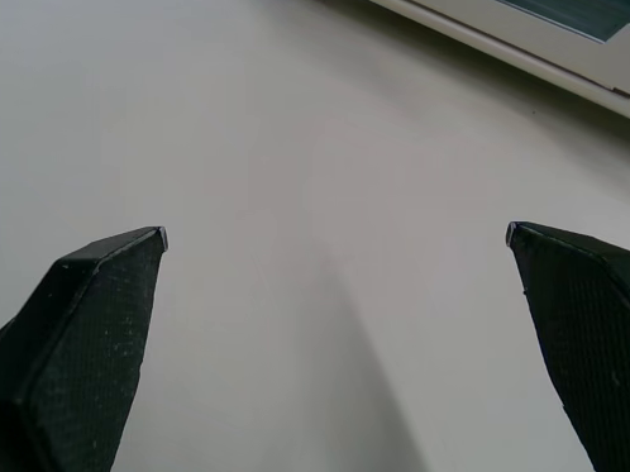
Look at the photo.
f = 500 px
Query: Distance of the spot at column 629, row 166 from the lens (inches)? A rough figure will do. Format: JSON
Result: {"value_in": 10}
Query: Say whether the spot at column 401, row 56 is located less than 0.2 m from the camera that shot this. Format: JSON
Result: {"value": false}
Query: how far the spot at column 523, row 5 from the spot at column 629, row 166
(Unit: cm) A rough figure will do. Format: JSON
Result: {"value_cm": 10}
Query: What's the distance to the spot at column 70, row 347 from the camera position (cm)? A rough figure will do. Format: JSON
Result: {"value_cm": 6}
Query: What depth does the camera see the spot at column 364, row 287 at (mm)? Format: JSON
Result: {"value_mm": 170}
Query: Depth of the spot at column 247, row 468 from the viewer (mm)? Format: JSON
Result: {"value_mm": 120}
